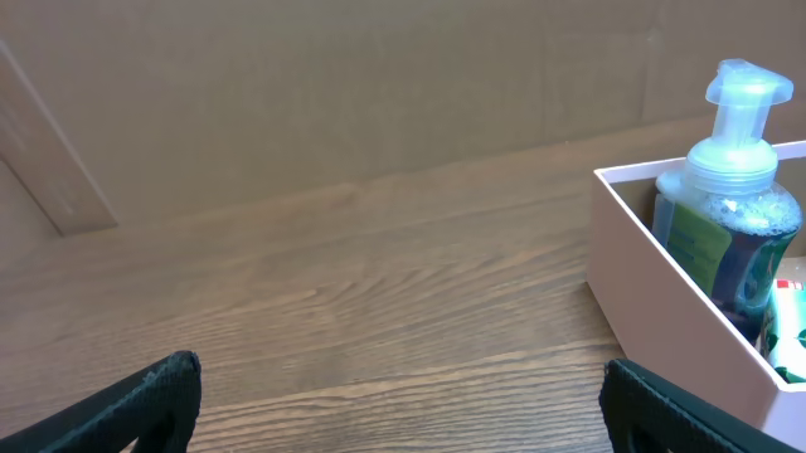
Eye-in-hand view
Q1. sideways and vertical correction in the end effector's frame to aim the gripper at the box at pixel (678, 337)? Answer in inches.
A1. Move the gripper 5.4 inches to the right and 2.6 inches down.

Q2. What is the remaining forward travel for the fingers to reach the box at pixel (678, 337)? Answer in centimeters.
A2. About 8.8 centimeters, forward only.

